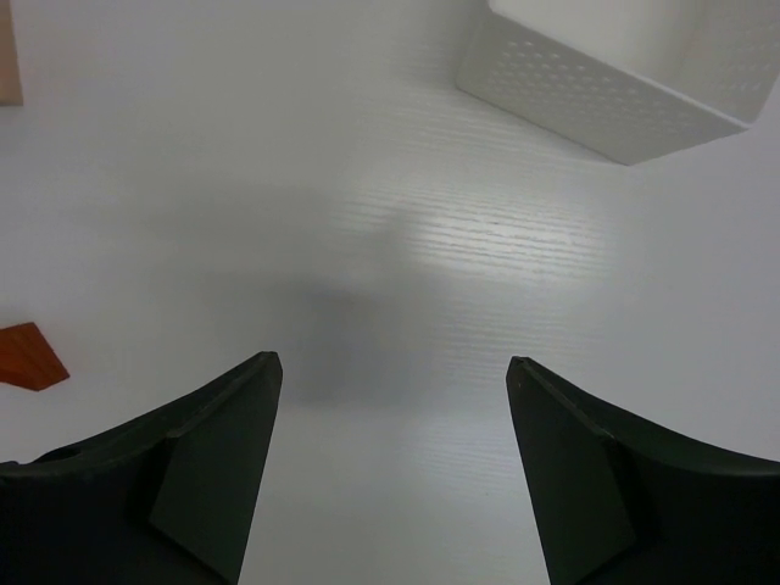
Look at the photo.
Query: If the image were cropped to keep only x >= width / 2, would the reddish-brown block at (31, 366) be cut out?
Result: Yes
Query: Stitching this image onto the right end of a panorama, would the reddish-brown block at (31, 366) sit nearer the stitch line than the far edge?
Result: Yes
